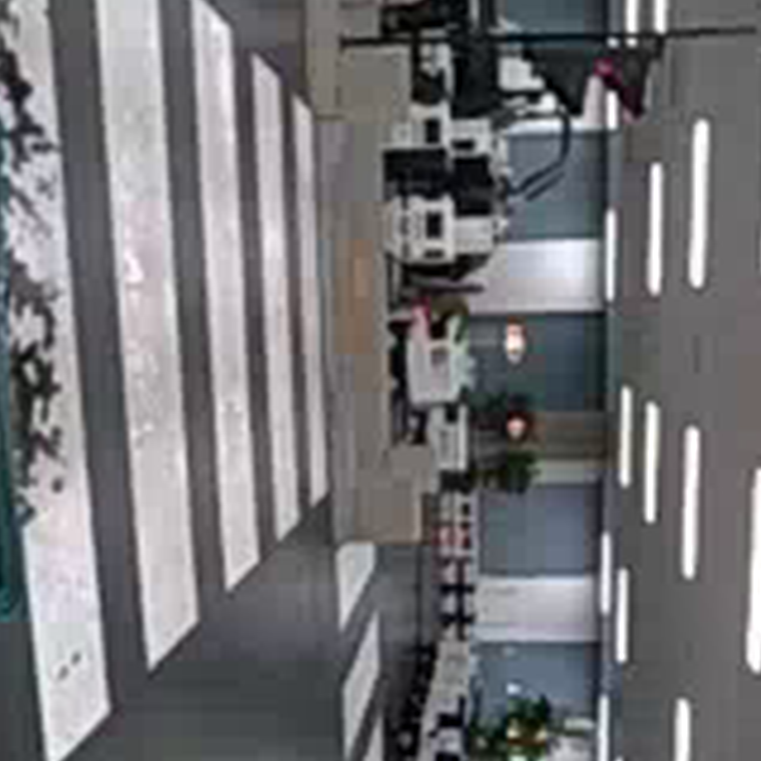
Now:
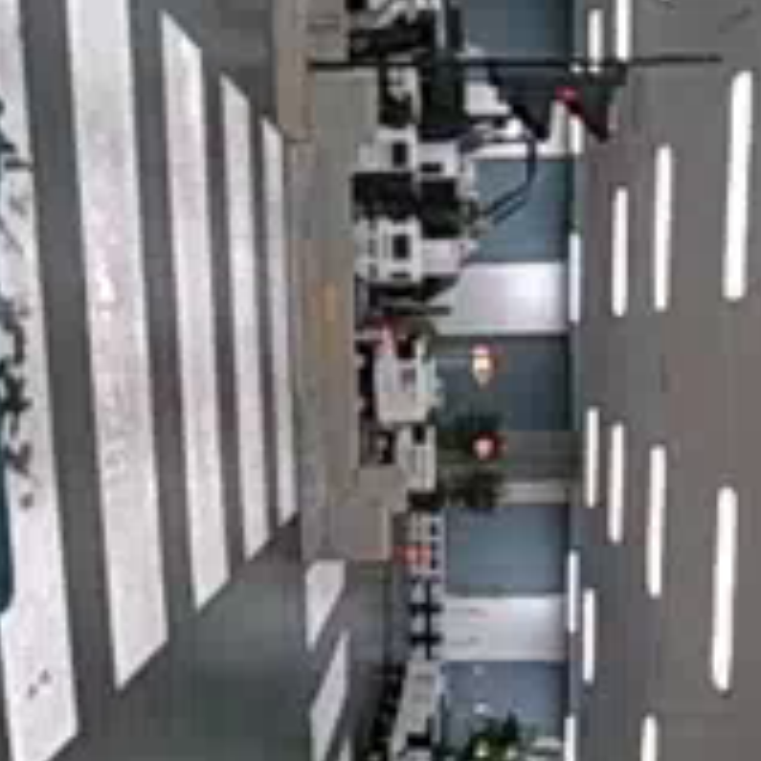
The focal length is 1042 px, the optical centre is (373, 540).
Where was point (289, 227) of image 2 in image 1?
[320, 206]
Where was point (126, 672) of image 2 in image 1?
[158, 653]
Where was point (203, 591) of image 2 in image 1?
[234, 571]
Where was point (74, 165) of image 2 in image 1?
[103, 145]
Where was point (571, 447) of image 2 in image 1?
[605, 427]
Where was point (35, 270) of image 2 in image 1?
[65, 251]
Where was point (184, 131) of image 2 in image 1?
[214, 111]
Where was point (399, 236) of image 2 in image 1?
[432, 214]
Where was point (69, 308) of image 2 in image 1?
[99, 290]
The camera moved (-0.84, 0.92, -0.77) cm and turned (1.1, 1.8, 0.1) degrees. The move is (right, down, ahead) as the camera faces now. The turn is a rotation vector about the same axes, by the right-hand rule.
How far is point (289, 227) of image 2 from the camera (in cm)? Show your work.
Same point in image 1: (320, 206)
Lens distortion: small
Without the rotation = (320, 206) rotated by (-1.1, -1.8, -0.1) degrees = (287, 227)
Disparity in x = 287 - 289 = -2 px, too small to triangulate
Depth: about 625.4 cm
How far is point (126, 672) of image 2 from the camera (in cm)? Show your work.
Same point in image 1: (158, 653)
Lens distortion: small
Without the rotation = (158, 653) rotated by (-1.1, -1.8, -0.1) degrees = (123, 675)
Disparity in x = 123 - 126 = -3 px, too small to triangulate
Depth: about 331.9 cm
